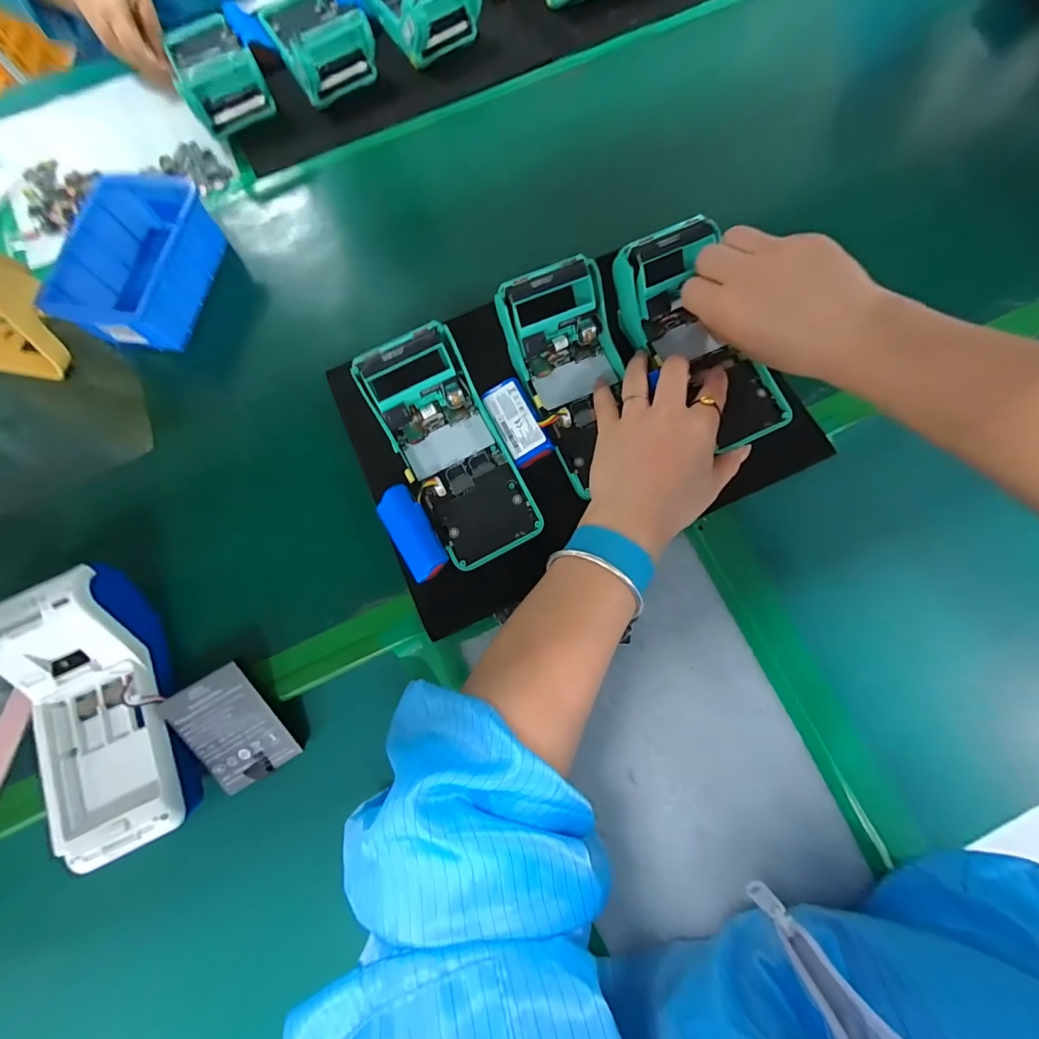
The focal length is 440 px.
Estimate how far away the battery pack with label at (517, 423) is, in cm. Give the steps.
Endpoints: (497, 385), (537, 460)
True span ≈ 6.6 cm
Apparent span = sqrt((537 - 497)^2 + (460 - 385)^2) = 85 px
Distance = focal length * true span / apparent span = 440 * 6.6 / 85 = 34.2 cm
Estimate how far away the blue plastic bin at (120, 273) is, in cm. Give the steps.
Endpoints: (175, 176), (103, 340)
True span ≈ 16.3 cm
Apparent span = sqrt((175 - 103)^2 + (340 - 176)^2) = 179 px
Distance = focal length * true span / apparent span = 440 * 16.3 / 179 = 40.1 cm
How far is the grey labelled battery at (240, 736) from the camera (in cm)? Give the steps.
Endpoints: (193, 683), (265, 776)
True span ≈ 8.3 cm
Apparent span = sqrt((265 - 193)^2 + (776 - 683)^2) = 118 px
Distance = focal length * true span / apparent span = 440 * 8.3 / 118 = 30.9 cm
